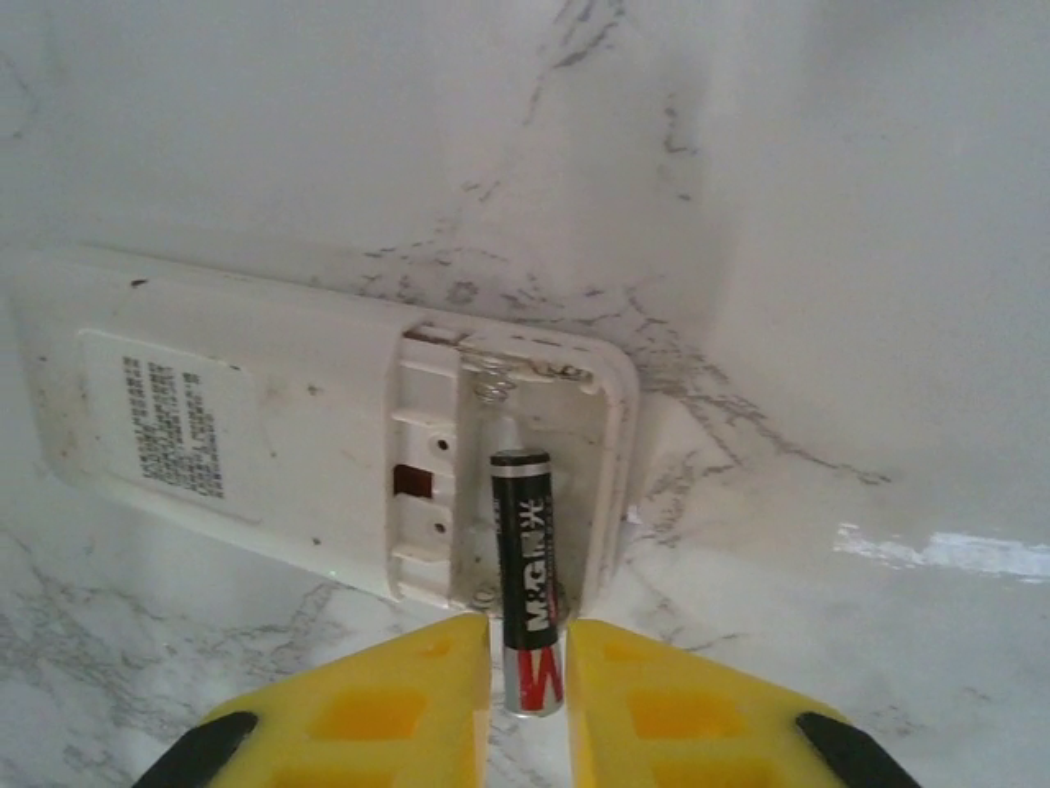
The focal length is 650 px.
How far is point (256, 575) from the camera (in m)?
0.15
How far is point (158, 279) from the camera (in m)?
0.12
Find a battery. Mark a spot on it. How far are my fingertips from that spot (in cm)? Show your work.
Where the fingertips would meet: pixel (528, 648), depth ≈ 9.3 cm
Battery: pixel (522, 501), depth ≈ 10.0 cm
Ahead = object depth - fingertip depth = 10.0 - 9.3 = 0.7 cm
Right of the fingertips ≈ -0.1 cm
Down from the fingertips ≈ -2.0 cm
Straight-line distance = sqrt(ahead^2 + right^2 + down^2) = sqrt(0.7^2 + (-0.1)^2 + (-2.0)^2) = 2.1 cm
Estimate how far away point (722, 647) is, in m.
0.11
